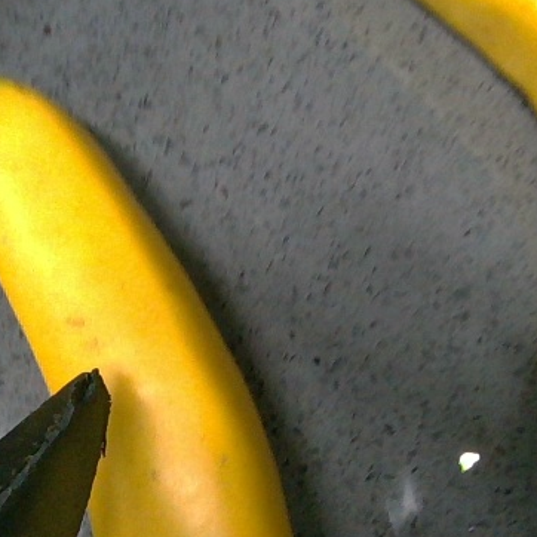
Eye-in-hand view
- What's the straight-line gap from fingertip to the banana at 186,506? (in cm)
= 3.7
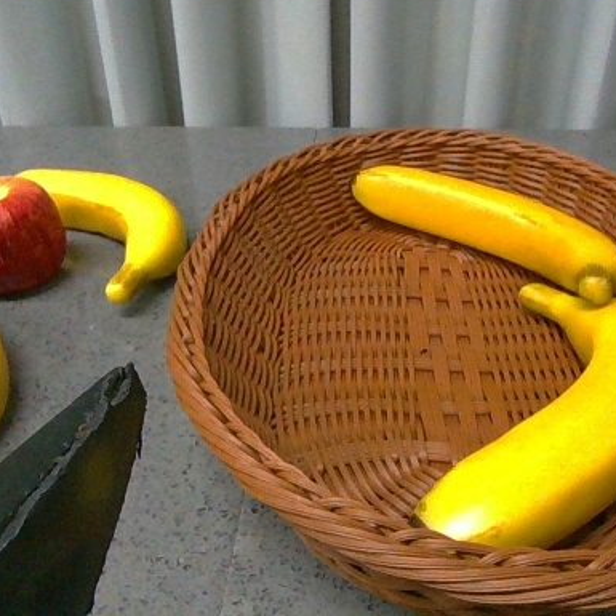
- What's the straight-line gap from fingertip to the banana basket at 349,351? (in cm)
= 23.4
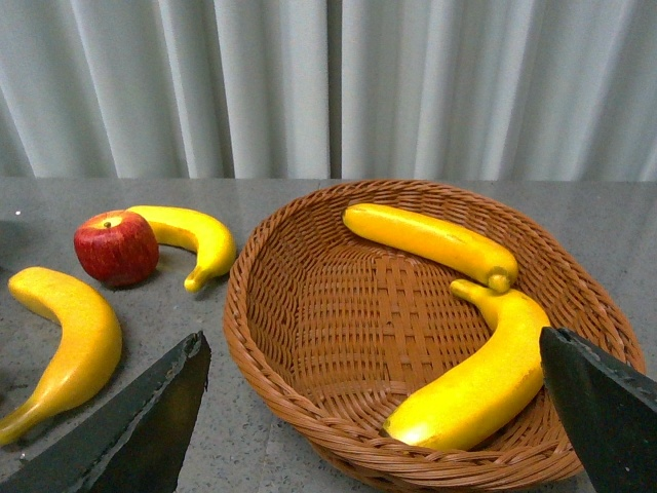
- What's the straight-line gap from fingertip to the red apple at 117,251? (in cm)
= 33.3
